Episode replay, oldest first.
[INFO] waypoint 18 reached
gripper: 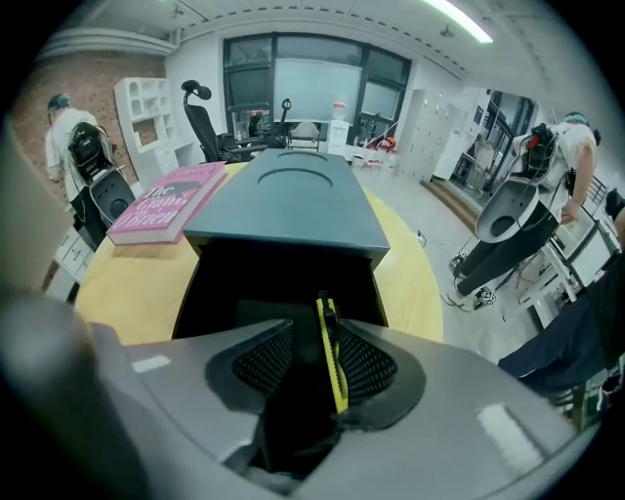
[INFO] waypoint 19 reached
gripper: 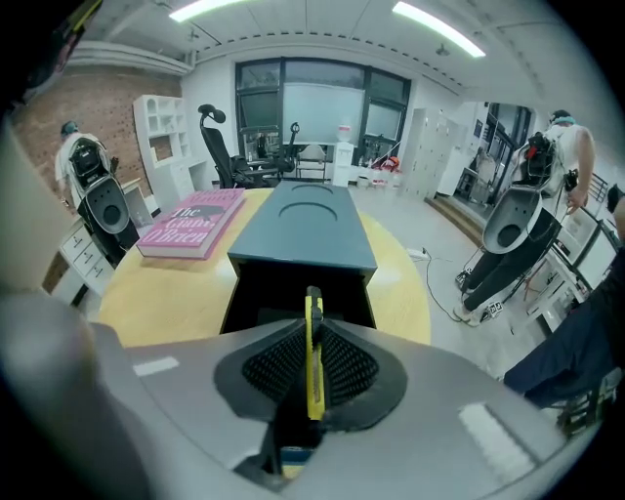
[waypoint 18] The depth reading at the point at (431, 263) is 1.15 metres.
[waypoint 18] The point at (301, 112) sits 2.20 metres from the camera.
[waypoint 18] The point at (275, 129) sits 2.36 metres from the camera.
